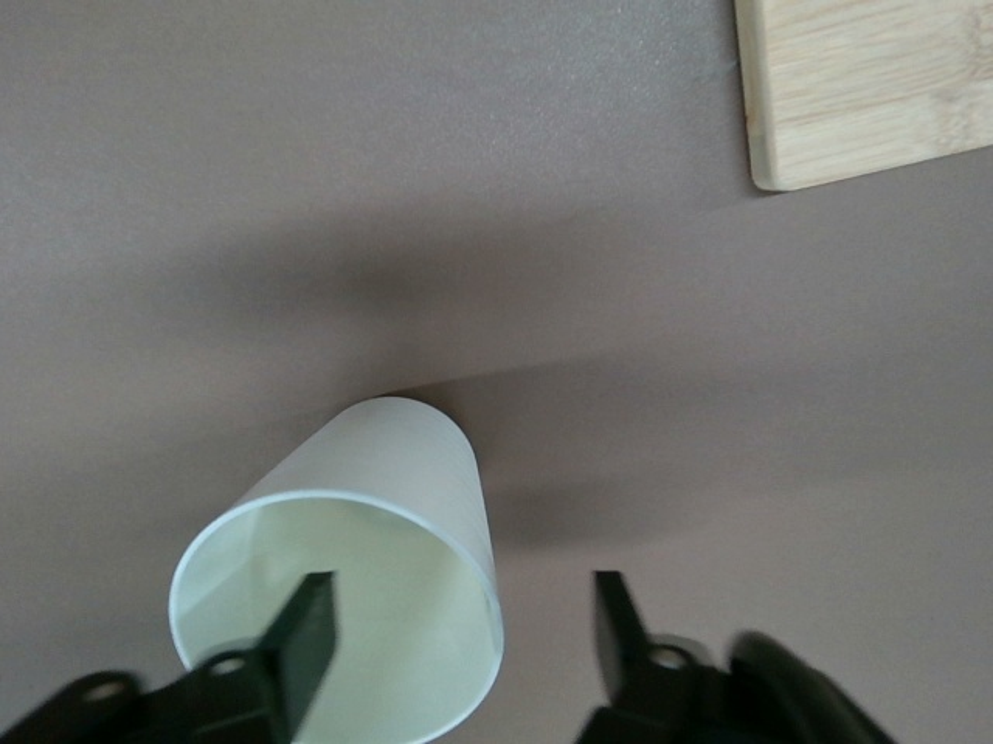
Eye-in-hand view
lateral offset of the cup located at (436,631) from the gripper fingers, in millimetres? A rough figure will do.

7 mm to the left

